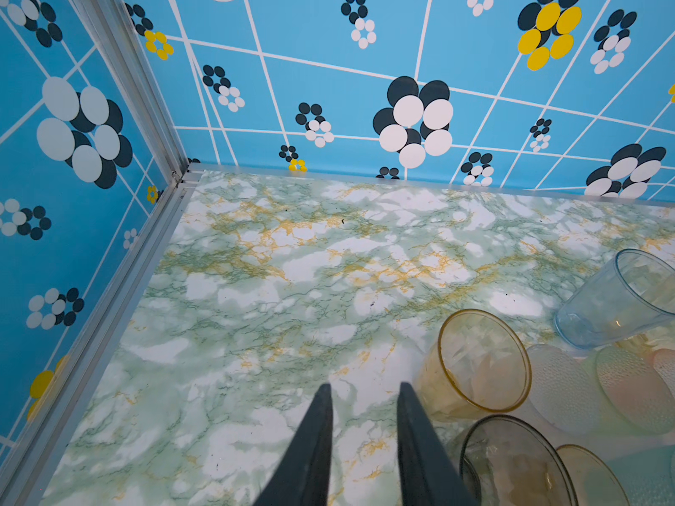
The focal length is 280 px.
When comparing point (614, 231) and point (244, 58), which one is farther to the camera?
point (614, 231)

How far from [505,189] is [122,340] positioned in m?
0.702

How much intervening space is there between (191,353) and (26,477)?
16.1 cm

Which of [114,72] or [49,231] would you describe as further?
[114,72]

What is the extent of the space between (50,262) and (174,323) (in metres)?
0.158

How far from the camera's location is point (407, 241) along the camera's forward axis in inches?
19.30

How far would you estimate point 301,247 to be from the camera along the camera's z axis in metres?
0.474

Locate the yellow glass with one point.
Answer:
(484,359)

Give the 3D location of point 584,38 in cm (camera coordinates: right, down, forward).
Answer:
(38.8, -31.5, 39.0)

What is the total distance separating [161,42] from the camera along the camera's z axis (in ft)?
1.434

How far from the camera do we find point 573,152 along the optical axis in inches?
21.27

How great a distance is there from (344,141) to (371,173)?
3.64 inches

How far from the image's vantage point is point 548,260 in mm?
477

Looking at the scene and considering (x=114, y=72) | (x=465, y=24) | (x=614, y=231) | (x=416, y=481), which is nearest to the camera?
(x=416, y=481)

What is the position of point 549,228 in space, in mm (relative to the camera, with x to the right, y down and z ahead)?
(419, -45, 520)

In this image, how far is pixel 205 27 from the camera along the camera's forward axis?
41.9 cm

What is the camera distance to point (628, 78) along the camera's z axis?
428 mm

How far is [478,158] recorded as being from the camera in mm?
565
